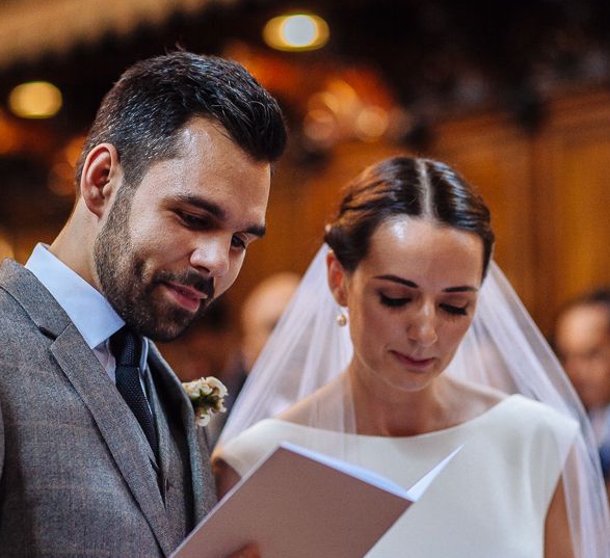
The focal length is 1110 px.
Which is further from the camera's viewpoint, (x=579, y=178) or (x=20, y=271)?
(x=579, y=178)

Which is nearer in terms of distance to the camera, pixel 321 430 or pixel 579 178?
pixel 321 430

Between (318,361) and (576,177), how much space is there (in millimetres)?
3250

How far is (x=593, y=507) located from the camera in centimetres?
259

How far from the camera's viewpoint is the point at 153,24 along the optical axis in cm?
606

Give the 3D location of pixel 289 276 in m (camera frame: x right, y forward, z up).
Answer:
(-0.07, 5.27, 0.01)

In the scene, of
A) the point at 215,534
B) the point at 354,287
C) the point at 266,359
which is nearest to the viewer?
the point at 215,534

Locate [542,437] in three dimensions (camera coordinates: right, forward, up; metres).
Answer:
(0.55, 2.56, -0.37)

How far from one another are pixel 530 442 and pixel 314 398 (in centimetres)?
51

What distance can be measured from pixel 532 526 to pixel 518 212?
3573 mm

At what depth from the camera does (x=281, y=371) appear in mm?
2815

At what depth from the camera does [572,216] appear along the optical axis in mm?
5656

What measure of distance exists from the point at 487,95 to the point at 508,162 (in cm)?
38

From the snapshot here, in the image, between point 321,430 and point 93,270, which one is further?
point 321,430

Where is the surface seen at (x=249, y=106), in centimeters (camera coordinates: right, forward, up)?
(-9, 186, 29)

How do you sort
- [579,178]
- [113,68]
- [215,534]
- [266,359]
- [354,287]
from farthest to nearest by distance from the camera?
[113,68] > [579,178] > [266,359] > [354,287] > [215,534]

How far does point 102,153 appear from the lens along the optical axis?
183 cm

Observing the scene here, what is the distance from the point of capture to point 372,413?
2557 millimetres

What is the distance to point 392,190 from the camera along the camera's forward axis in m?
2.46

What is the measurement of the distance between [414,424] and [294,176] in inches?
173

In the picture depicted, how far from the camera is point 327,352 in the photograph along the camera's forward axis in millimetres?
2801

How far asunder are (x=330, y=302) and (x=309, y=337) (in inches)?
4.2

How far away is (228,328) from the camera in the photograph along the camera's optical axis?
6.60 meters
